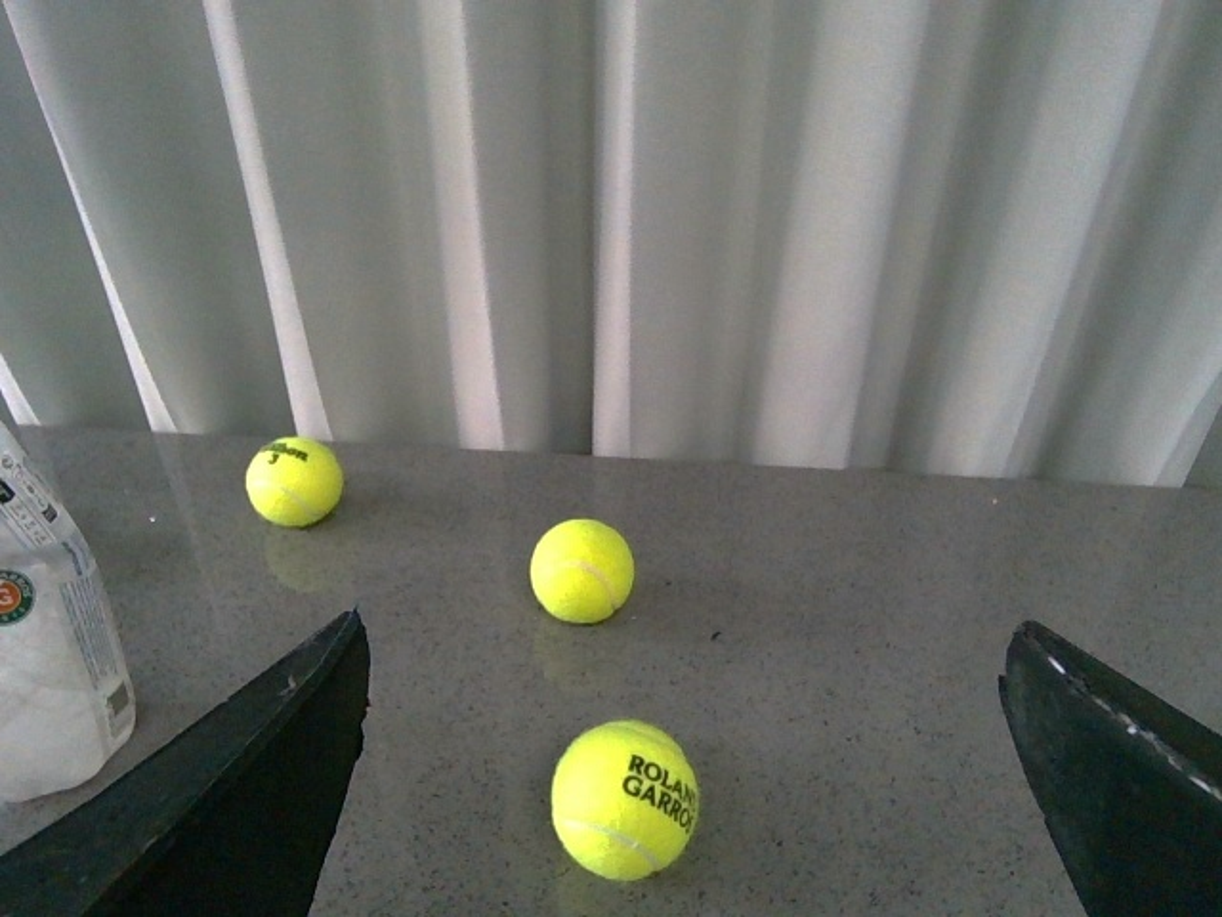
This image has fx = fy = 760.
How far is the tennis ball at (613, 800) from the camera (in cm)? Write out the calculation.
Physical size: about 6.5 cm
Opposite edges: (552, 800), (697, 800)
Size in the image = 697 - 552 = 145 px
Distance = focal length * physical size / size in the image = 760 * 6.5 / 145 = 34.1 cm
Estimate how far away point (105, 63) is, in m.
0.552
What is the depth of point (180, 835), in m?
0.063
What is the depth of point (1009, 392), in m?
0.649
